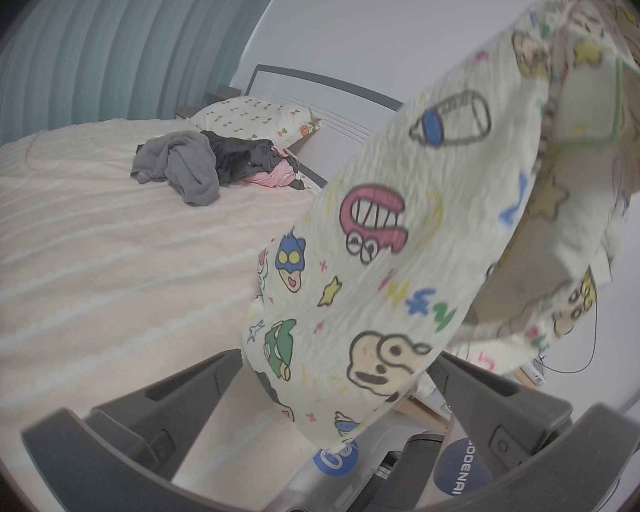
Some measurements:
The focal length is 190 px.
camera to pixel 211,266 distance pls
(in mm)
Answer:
293 millimeters.
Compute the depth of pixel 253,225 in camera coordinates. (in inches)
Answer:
16.6 inches.
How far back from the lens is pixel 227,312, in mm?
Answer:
248 millimeters.
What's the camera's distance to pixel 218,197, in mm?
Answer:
443 millimeters.
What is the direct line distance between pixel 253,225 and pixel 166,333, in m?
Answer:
0.285 meters.
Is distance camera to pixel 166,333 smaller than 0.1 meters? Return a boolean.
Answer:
False
